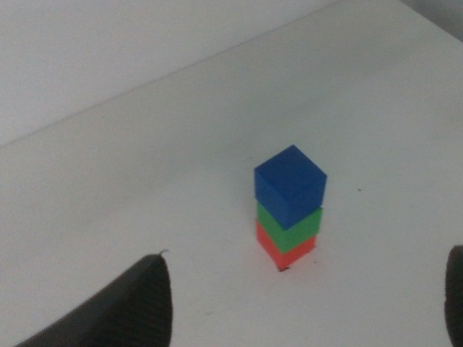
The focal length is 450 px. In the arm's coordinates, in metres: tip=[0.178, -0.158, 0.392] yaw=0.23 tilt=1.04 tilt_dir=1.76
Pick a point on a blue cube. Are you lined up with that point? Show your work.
Blue cube: at (289, 177)
Spot straight below the gripper: below the image
Offset right in the image: about 0.004 m
Offset up in the image: about 0.202 m
Image right, in the arm's axes = (cos(yaw), sin(yaw)) = (cos(0.23), sin(0.23)) = (0.974, 0.228)
Image up, in the arm's axes = (-sin(yaw), cos(yaw)) = (-0.228, 0.974)
Move = offset right * image right + offset up * image up = 0.004 * (0.974, 0.228) + 0.202 * (-0.228, 0.974) = (-0.042, 0.198) m
Goal = tip + move = (0.178, -0.158) + (-0.042, 0.198) = (0.136, 0.040) m
Distance to move = sqrt((-0.042)^2 + 0.198^2) = 0.202 m
Lined up (within 0.02 m)? 0.202 >= 0.02, so no
